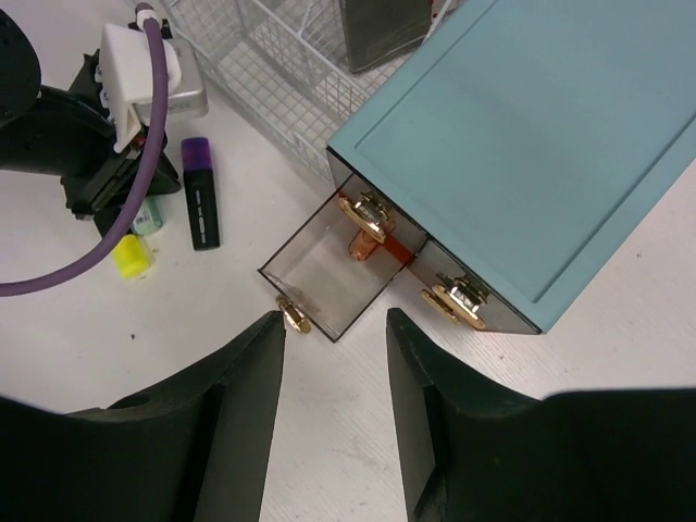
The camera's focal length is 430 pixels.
Q1. Depth to the point at (629, 339), please.
A1. 36.9 centimetres

Q2. Say which is more distant from the camera: the point at (494, 265) or the point at (352, 27).
A2. the point at (352, 27)

Q3. Work out how far the point at (340, 394) is from the camera's viewpoint.
A3. 37.0 centimetres

Q4. whats closer to the camera the point at (255, 328) or the point at (203, 308)
A4. the point at (255, 328)

